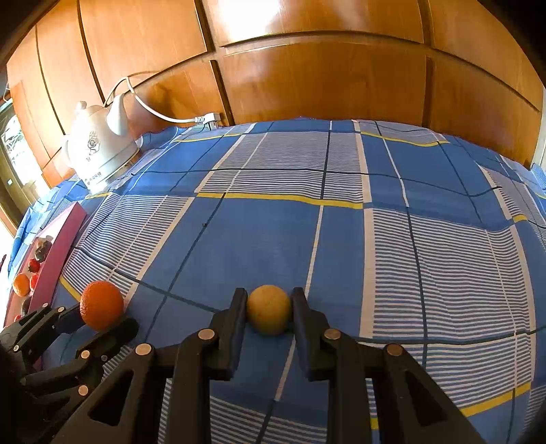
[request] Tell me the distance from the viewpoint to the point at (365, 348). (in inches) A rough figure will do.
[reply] 3 inches
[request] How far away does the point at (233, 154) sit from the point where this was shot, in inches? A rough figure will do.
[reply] 10 inches
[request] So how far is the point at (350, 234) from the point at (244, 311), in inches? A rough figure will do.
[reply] 4 inches
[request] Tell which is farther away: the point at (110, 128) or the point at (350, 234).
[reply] the point at (110, 128)
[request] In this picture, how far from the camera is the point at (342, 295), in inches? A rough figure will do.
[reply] 5 inches
